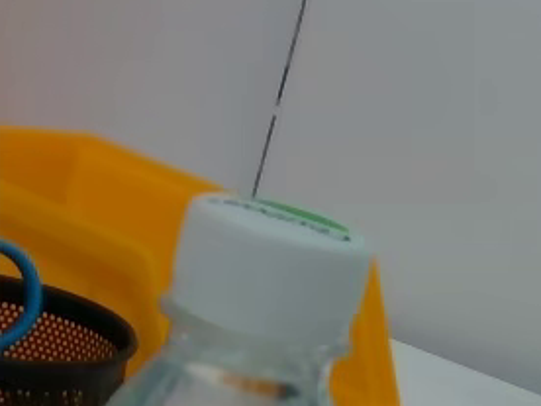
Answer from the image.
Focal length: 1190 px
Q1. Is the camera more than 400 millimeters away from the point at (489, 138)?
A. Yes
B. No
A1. A. Yes

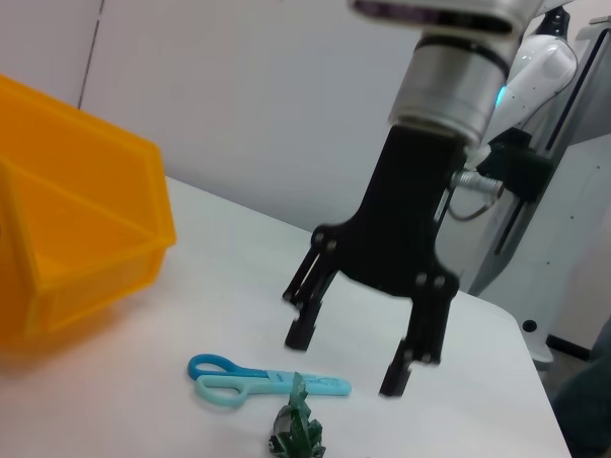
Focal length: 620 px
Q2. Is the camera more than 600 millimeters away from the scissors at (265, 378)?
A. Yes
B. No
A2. B. No

